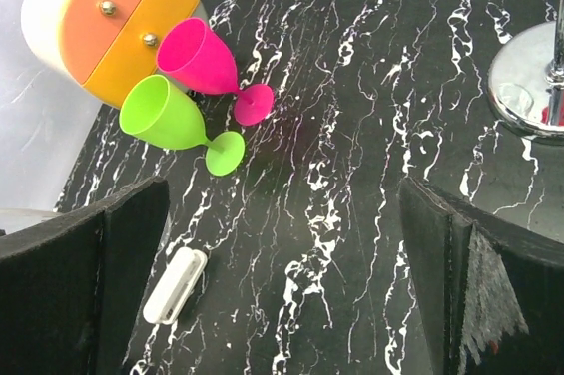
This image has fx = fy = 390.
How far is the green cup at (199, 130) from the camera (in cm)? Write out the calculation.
Physical size ~ 18.3 cm
Edges: (126, 95), (243, 151)
Size in the image = sqrt((243 - 126)**2 + (151 - 95)**2) = 130 px
Distance from the camera = focal length * physical size / size in the image = 390 * 18.3 / 130 = 54.9 cm
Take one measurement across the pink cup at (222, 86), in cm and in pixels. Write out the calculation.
Physical size ~ 18.1 cm
Edges: (169, 33), (257, 121)
Size in the image = sqrt((257 - 169)**2 + (121 - 33)**2) = 124 px
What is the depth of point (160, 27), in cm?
60.8
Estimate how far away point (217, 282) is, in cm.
52.5
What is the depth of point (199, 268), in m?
0.534
